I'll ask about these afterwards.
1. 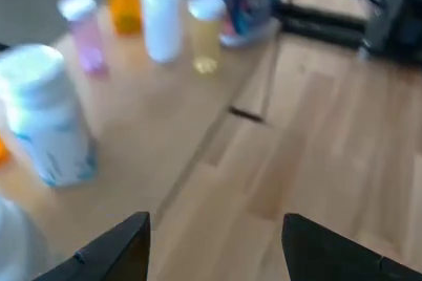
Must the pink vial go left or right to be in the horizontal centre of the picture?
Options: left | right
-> right
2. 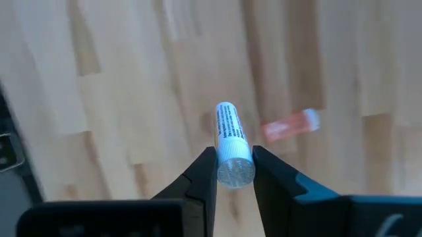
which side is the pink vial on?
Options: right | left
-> right
